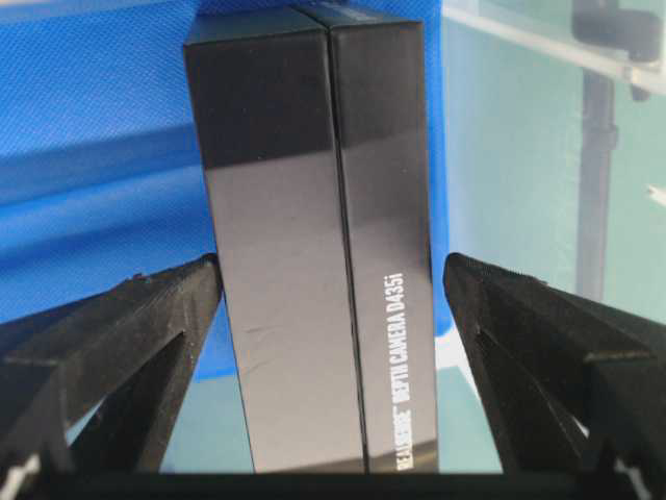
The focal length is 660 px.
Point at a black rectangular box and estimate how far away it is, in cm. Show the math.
Pixel: (313, 239)
Edges: (216, 244), (429, 235)
Size in the image = sqrt((429 - 216)^2 + (244 - 235)^2) = 213 px
Physical size ≈ 4.9 cm
Distance from the camera = focal length * physical size / size in the image = 660 * 4.9 / 213 = 15.2 cm
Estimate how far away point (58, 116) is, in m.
0.21
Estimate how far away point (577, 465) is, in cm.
9.2
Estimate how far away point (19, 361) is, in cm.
9.5
